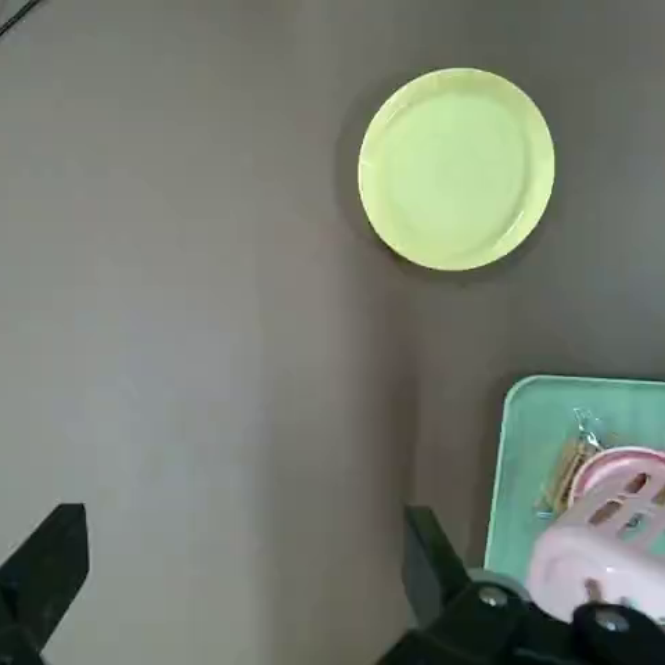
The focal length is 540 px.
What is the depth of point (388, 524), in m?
0.574
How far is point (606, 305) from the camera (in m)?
0.539
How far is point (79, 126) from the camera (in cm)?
52.5
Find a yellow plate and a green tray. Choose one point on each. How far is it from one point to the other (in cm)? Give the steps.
Yellow plate: at (457, 151), depth ≈ 51.7 cm
Green tray: at (649, 412), depth ≈ 54.9 cm
Difference across the image ≈ 33.0 cm
Depth difference = 54.9 - 51.7 = 3.2 cm
Distance = √(difference across the image² + depth difference²) = √(33.0² + 3.2²) = 33.2 cm
